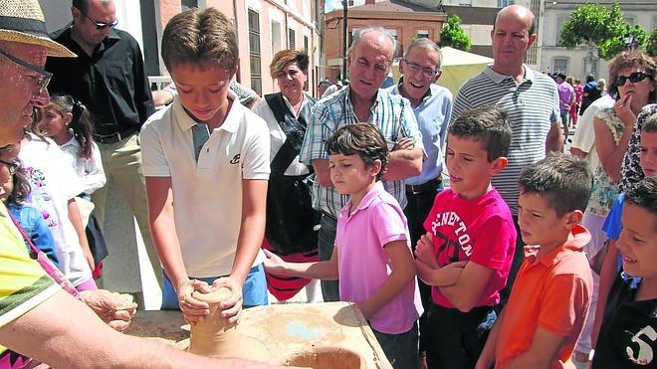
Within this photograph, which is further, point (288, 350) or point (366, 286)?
point (366, 286)

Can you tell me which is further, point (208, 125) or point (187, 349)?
point (208, 125)

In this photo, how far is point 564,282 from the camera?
5.27ft

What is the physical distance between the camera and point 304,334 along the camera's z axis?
160 centimetres

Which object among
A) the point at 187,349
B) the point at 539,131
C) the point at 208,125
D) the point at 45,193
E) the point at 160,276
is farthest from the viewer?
the point at 160,276

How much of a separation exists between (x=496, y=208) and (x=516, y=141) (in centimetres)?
100

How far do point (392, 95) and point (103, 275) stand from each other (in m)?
2.48

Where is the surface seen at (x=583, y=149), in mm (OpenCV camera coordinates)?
(1816, -248, 3332)

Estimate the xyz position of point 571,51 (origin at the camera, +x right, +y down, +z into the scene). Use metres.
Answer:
(24.60, -13.48, 47.34)

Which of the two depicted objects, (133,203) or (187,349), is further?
(133,203)

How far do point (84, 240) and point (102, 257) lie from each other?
1.12ft

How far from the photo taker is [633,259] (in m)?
1.58

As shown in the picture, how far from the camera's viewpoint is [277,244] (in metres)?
3.08

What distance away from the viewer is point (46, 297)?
33.0 inches

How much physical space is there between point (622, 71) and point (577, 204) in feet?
5.36

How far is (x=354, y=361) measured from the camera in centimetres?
145

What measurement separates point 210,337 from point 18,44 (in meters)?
0.88

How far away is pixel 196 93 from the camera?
163 cm

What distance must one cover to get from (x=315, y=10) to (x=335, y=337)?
26.7 m

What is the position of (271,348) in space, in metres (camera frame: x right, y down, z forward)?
(-0.19, 0.53, 1.52)

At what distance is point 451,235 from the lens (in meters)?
1.99

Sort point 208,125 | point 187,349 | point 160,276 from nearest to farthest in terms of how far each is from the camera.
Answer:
1. point 187,349
2. point 208,125
3. point 160,276

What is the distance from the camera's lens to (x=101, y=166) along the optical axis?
299cm
